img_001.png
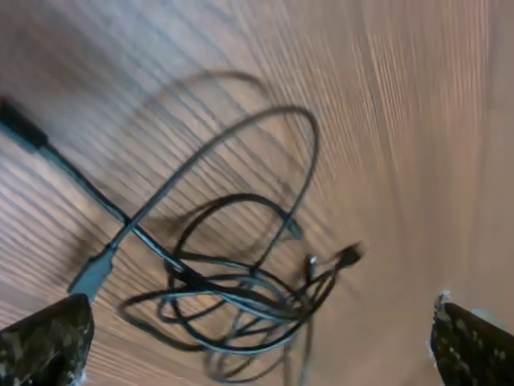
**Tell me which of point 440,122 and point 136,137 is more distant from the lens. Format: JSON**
{"estimate": "point 440,122"}

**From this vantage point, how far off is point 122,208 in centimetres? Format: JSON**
{"estimate_cm": 21.5}

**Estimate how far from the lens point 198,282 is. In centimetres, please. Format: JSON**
{"estimate_cm": 26.8}

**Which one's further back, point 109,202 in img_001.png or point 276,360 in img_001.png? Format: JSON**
{"estimate": "point 276,360 in img_001.png"}

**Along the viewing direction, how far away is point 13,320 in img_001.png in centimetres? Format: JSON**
{"estimate_cm": 21.0}

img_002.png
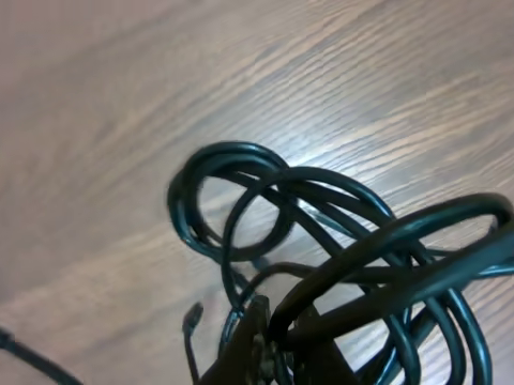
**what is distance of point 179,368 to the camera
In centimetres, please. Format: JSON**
{"estimate_cm": 31.7}

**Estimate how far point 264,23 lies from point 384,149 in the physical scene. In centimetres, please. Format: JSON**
{"estimate_cm": 18.4}

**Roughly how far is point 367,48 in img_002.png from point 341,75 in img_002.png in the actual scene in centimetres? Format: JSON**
{"estimate_cm": 4.1}

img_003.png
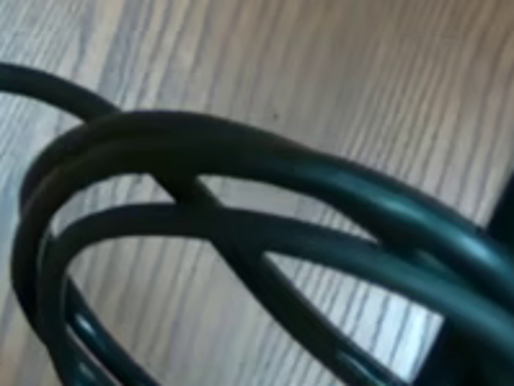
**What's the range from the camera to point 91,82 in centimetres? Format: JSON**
{"estimate_cm": 32.8}

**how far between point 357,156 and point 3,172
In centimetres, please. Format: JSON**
{"estimate_cm": 14.5}

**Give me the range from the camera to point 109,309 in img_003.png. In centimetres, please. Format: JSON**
{"estimate_cm": 32.4}

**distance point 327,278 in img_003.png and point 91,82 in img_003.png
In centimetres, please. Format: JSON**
{"estimate_cm": 12.3}

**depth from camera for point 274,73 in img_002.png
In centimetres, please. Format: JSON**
{"estimate_cm": 35.7}

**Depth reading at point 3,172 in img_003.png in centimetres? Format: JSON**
{"estimate_cm": 31.6}

